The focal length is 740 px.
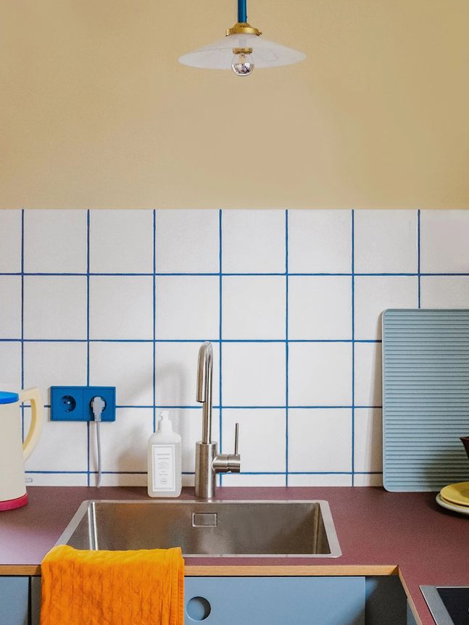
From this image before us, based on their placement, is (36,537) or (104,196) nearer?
(36,537)

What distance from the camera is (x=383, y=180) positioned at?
5.80 ft

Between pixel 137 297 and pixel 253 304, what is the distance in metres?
0.28

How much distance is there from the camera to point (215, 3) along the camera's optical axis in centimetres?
174

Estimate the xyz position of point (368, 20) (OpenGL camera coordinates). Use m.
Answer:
(0.32, 0.69, -1.74)

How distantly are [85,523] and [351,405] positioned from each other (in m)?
0.66

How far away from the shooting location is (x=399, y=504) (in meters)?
1.66

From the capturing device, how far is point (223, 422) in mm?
1789

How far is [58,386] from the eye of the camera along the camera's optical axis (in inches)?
70.6

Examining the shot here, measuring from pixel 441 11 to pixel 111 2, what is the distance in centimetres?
78

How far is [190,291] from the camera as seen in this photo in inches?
70.2

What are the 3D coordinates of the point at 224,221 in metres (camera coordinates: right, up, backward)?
(-0.02, 0.22, -1.78)

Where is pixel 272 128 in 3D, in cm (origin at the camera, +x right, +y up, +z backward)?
(9, 44, -177)

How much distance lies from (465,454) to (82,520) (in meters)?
0.90

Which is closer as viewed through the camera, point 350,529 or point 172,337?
point 350,529

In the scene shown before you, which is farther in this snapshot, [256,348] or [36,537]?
[256,348]

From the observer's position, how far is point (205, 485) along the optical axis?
168cm

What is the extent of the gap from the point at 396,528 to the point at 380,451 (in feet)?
1.03

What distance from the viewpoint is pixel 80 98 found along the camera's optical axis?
69.6 inches

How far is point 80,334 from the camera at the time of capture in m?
1.79

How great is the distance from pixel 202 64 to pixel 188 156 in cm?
36
